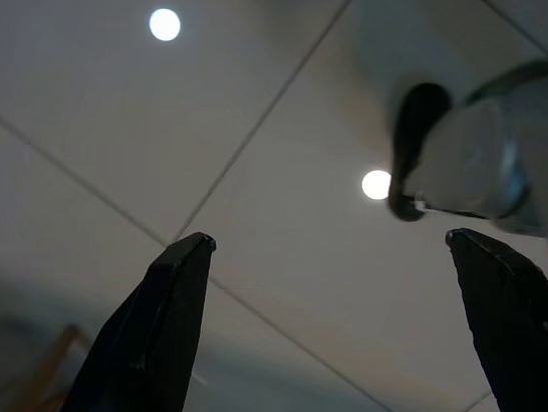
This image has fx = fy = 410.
depth of point (247,290)
A: 16.7 in B: 50.4 in C: 29.0 in D: 9.6 in
C: 29.0 in
dist point (342,28) to point (356,12)?
A: 1.1 in B: 0.6 in
A: 1.1 in
Taking 1.6 in as the threshold, is point (492,354) beyond it from the camera?
A: Yes B: No
A: Yes
Tell me: point (484,182) or point (342,28), which is nearer the camera?
A: point (484,182) B: point (342,28)
A: point (484,182)
From point (247,290), how far is point (243,144)?
A: 45.0 in B: 5.0 in C: 21.7 in D: 10.4 in
D: 10.4 in
How much distance separates the camera from point (356,12)?
A: 14.9 in B: 6.8 in C: 22.0 in D: 10.1 in
C: 22.0 in
Point (484,182) to point (492,354), how far?
A: 6.7 in B: 10.3 in
A: 6.7 in
